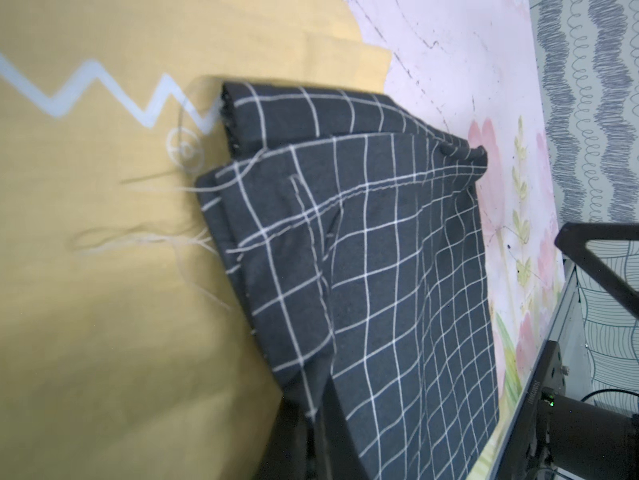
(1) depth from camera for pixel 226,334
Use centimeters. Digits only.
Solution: 9.1
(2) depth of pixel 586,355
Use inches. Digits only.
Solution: 18.7
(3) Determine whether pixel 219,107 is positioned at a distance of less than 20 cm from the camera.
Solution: yep
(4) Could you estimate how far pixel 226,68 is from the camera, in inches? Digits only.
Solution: 3.5
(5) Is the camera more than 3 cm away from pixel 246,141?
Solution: yep
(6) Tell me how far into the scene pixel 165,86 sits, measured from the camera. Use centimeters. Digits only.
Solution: 7.8
